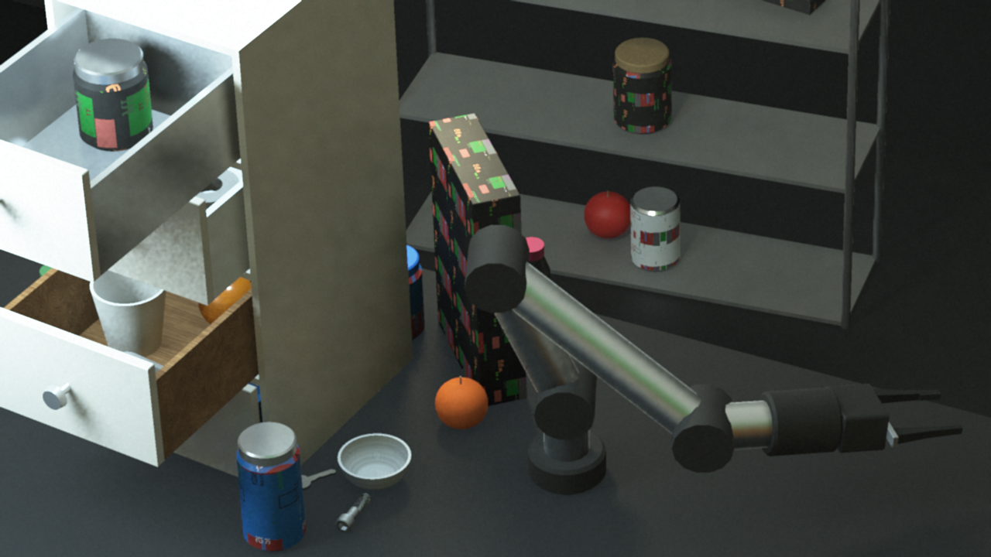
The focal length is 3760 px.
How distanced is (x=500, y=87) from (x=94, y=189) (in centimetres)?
197.9

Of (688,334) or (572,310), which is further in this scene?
(688,334)

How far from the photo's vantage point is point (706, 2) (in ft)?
17.655

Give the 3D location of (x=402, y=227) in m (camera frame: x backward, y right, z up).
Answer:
(-4.263, -0.106, 0.057)

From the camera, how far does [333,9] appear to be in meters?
3.990

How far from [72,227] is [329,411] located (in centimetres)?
58.8

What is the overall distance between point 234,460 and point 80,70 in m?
0.516

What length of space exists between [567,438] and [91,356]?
54.1cm

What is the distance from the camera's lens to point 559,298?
4.022 m

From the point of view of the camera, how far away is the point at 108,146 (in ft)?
12.954

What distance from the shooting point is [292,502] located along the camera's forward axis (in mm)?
4065

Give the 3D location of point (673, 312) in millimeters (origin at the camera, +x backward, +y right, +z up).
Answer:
(-5587, 264, -50)

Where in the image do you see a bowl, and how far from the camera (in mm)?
(374, 460), 4213 mm

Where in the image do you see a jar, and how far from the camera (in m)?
(270, 486), 4.040 m

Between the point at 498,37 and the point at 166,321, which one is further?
the point at 498,37

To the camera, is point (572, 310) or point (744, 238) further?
point (744, 238)

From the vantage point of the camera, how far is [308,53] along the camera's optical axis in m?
3.973

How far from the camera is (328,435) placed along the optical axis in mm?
4257

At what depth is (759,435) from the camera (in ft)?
13.255
